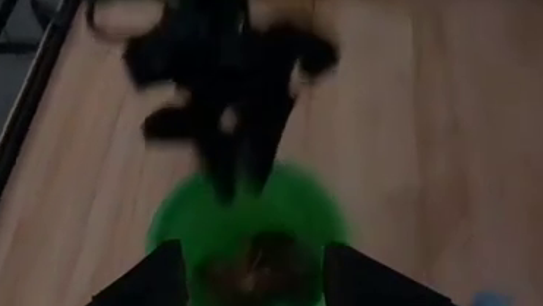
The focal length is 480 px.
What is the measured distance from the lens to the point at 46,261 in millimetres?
525

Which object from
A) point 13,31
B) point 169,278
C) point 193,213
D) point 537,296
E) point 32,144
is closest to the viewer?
point 169,278

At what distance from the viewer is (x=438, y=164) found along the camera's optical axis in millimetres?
572

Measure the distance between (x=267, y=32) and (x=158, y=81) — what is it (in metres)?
0.090

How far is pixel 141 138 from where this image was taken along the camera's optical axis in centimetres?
61.8

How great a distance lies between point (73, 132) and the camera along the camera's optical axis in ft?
2.072

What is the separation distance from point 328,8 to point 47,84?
0.435 metres

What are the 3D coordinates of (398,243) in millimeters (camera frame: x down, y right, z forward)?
(98, 134, 518)

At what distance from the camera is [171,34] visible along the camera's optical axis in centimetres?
32.8

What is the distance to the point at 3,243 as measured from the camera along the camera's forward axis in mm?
540

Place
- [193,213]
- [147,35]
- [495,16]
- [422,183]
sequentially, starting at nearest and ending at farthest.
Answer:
[147,35]
[193,213]
[422,183]
[495,16]

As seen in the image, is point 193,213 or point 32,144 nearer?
point 193,213

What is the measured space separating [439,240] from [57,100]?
539mm

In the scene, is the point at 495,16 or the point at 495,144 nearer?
the point at 495,144

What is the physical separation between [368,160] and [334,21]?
0.243 m

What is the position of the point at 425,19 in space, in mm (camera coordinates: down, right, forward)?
(-186, 212, 706)

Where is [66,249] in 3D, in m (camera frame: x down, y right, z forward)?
(0.114, -0.243, 0.532)

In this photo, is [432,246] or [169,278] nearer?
[169,278]

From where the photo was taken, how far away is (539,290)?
1.590ft

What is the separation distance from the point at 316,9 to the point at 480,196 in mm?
360

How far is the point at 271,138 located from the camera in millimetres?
360

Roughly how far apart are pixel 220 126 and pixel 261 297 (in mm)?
176

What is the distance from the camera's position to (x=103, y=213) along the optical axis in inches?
21.97
